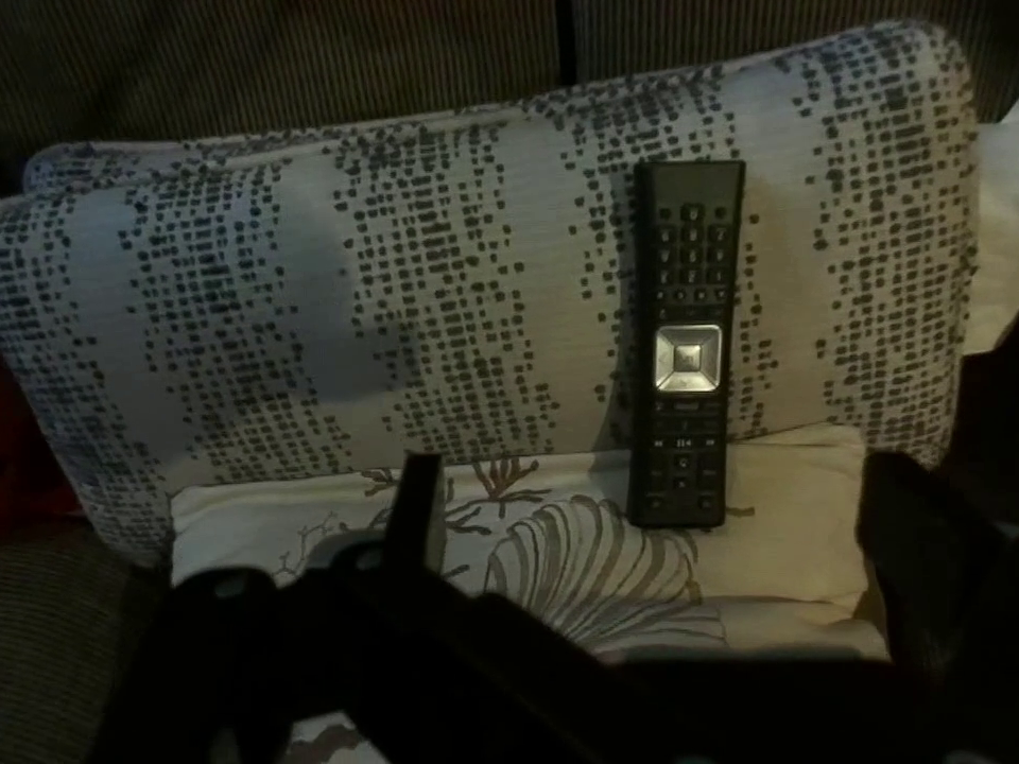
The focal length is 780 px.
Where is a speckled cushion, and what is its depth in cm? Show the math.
Pixel: (463, 288)
Endpoints: (15, 376), (975, 231)
Span in the image = √((975 - 15)² + (376 - 231)²) = 971 px
True span ≈ 53.8 cm
Depth = focal length · true span / span in the image = 780 · 53.8 / 971 = 43.2 cm
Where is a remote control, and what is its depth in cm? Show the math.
Pixel: (687, 308)
Endpoints: (681, 527), (690, 161)
Span in the image = √((690 - 681)² + (527 - 161)²) = 366 px
True span ≈ 18.7 cm
Depth = focal length · true span / span in the image = 780 · 18.7 / 366 = 39.9 cm
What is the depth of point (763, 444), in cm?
44.1
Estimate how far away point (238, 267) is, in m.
0.406
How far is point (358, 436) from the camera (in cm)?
44.4
